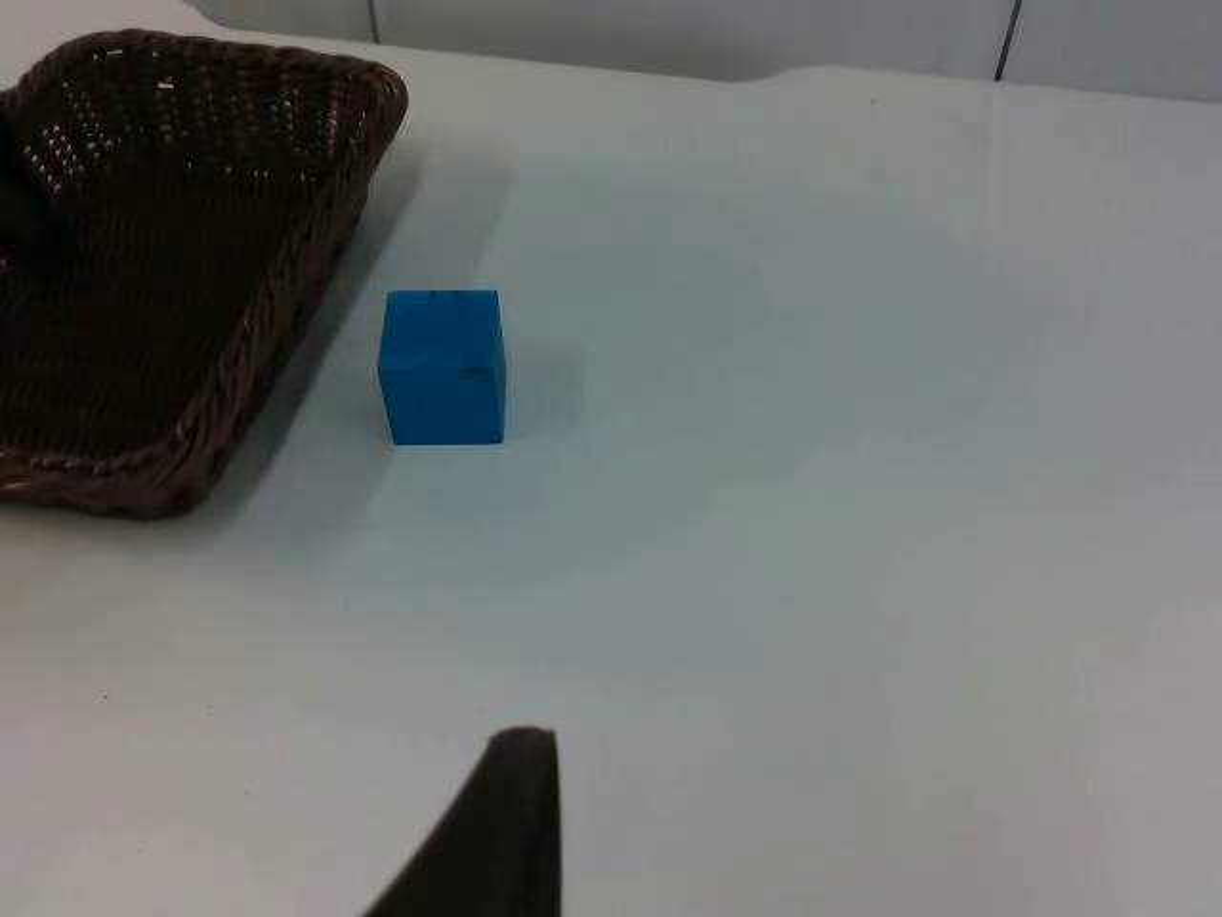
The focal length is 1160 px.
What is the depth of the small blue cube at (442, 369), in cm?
49.2
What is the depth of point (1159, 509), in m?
0.482
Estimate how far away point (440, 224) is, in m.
0.593
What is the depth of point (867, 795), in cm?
39.9
